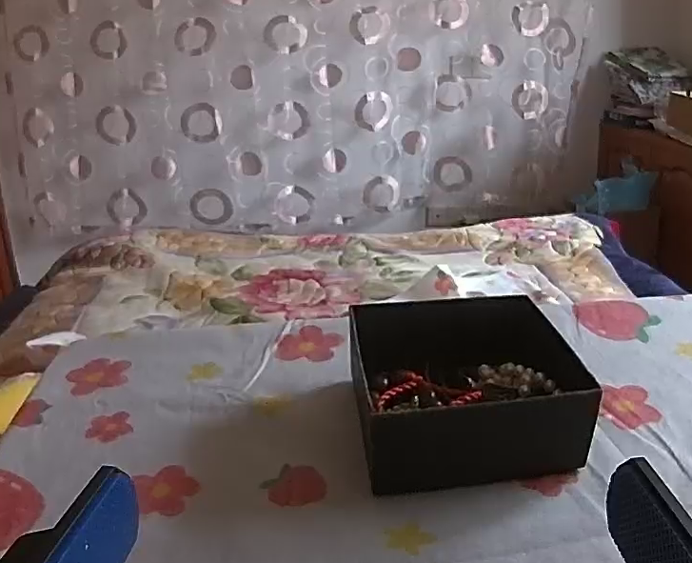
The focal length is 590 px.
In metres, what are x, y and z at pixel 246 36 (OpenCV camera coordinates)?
(-0.365, -0.881, 1.964)

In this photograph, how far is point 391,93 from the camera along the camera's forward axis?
83.06 inches

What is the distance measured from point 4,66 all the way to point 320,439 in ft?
7.169

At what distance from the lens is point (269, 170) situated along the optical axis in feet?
7.095

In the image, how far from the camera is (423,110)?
84.43 inches

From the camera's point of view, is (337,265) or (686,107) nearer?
(337,265)

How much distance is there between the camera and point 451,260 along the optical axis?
54.07 inches

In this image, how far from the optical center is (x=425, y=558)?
0.261 meters

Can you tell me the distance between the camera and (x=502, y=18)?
79.58 inches

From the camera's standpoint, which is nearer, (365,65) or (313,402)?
(313,402)

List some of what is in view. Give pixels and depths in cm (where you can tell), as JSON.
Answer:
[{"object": "pale bead bracelet", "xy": [518, 378]}, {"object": "red cord bracelet", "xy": [424, 390]}, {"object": "floral quilt", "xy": [329, 265], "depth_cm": 137.9}, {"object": "open black box", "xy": [475, 417], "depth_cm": 28.5}]

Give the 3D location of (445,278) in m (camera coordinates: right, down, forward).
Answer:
(0.200, -0.006, 1.163)

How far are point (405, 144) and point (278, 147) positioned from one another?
0.478 m

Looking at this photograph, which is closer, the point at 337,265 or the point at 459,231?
the point at 337,265

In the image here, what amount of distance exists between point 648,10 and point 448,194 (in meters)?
1.218

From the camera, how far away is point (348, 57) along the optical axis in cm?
204.1

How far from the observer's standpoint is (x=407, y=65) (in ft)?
6.795

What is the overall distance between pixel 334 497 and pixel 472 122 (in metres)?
2.063
